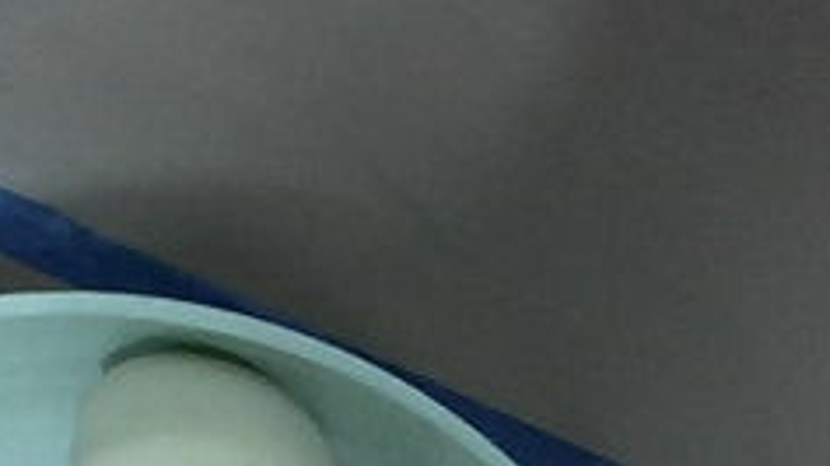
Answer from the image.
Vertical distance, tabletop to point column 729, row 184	0.0 centimeters
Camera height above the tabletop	25.6 centimeters
